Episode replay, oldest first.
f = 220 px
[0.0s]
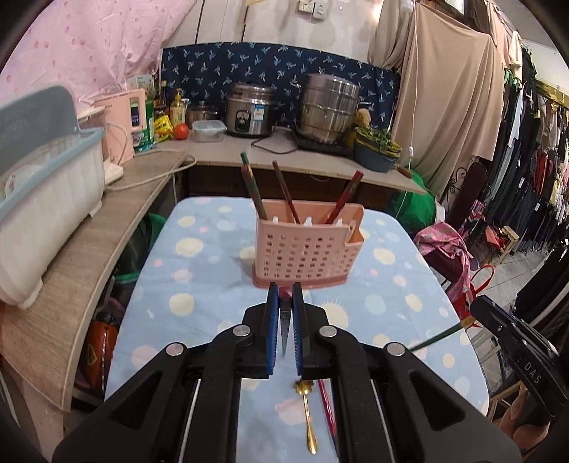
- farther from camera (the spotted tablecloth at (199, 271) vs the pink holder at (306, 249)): spotted tablecloth
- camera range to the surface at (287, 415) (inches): 8.5
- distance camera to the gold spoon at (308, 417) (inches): 8.4
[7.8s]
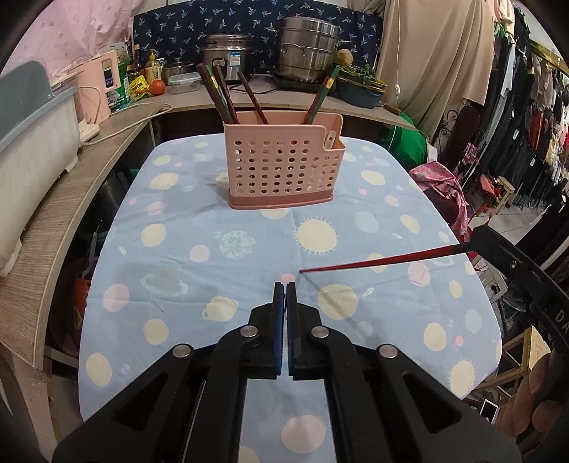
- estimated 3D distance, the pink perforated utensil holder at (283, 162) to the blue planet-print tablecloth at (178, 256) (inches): 7.9
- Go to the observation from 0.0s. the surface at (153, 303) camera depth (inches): 12.3
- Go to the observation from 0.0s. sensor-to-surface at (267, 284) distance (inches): 15.1
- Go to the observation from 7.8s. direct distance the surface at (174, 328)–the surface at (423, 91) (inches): 65.1
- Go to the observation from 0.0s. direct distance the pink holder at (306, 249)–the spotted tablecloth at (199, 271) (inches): 8.1
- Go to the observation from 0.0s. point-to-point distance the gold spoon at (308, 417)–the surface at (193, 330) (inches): 8.4
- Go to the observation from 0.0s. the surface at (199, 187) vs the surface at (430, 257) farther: surface at (430, 257)
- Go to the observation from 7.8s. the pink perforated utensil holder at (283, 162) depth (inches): 12.0
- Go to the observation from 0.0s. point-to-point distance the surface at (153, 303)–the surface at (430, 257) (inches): 49.8
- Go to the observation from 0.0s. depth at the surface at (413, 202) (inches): 40.3
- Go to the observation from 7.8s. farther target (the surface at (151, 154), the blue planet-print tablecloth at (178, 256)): surface at (151, 154)
